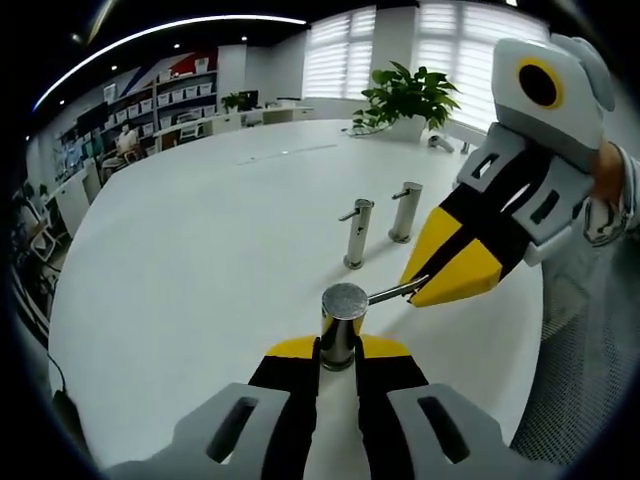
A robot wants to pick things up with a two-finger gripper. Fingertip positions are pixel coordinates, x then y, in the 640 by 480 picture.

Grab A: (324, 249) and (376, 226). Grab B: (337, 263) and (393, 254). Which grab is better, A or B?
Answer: A

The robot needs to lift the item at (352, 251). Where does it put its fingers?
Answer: [[340, 226], [366, 248]]

